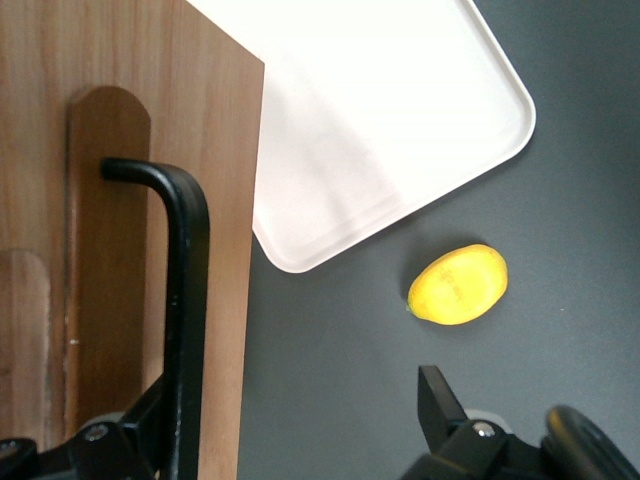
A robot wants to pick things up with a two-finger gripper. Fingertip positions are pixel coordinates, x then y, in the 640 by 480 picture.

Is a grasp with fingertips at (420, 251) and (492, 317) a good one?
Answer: Yes

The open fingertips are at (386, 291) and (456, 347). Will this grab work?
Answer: No

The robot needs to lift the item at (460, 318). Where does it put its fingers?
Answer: [[425, 250], [486, 317]]

